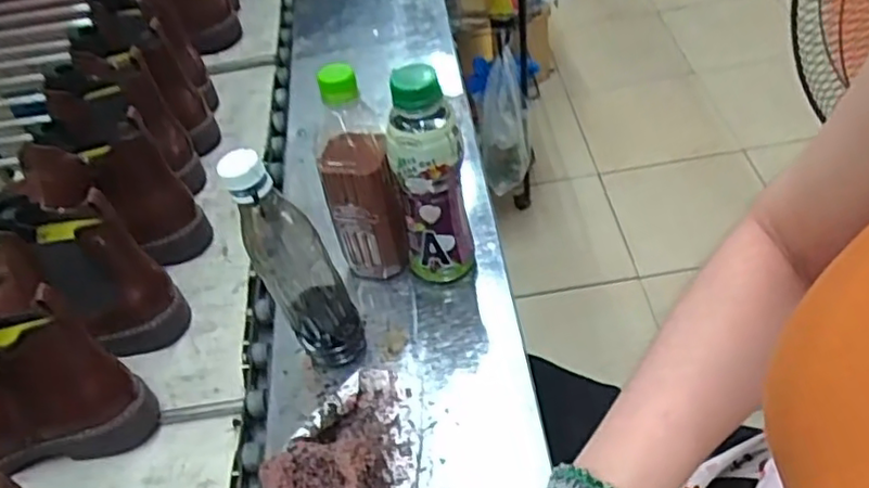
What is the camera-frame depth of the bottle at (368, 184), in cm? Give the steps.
Opposite edges: (328, 63), (379, 281)
Actual size across the line of sight ≈ 20.1 cm
Size in the image = sqrt((379 - 328)^2 + (281 - 63)^2) = 224 px
Focal length ≈ 690 px
Distance = focal length * actual size / size in the image = 690 * 20.1 / 224 = 61.9 cm
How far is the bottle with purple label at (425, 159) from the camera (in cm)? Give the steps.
Opposite edges: (416, 63), (439, 284)
Actual size across the line of sight ≈ 19.4 cm
Size in the image = sqrt((439 - 416)^2 + (284 - 63)^2) = 222 px
Distance = focal length * actual size / size in the image = 690 * 19.4 / 222 = 60.3 cm
